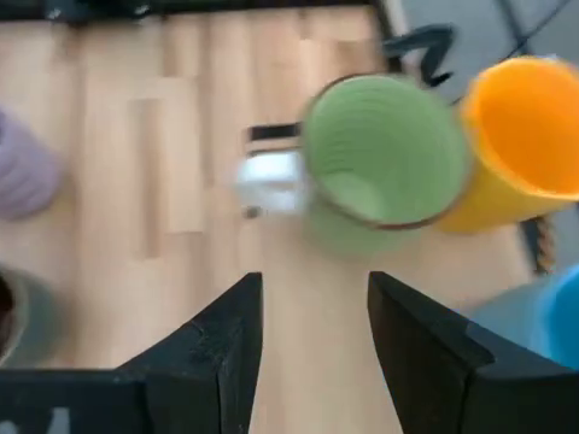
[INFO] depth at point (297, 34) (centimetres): 53
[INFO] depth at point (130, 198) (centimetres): 44
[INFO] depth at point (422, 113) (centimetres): 21
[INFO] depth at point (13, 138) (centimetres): 34
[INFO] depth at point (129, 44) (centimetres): 51
